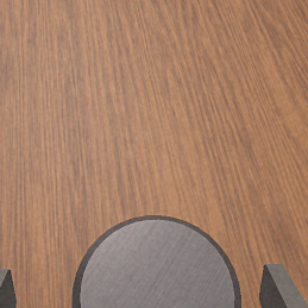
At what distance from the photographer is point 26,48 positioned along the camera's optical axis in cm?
39.3

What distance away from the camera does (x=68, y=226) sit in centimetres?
29.4

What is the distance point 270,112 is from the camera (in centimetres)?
36.5

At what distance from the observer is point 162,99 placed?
36.7cm

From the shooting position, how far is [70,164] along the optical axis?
12.72 inches

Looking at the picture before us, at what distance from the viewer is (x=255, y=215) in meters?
0.31

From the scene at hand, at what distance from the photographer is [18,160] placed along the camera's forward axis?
323 millimetres

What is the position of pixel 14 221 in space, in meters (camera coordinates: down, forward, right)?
(0.052, 0.293, -0.106)

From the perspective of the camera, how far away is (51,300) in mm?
264

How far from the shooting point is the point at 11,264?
10.85 inches
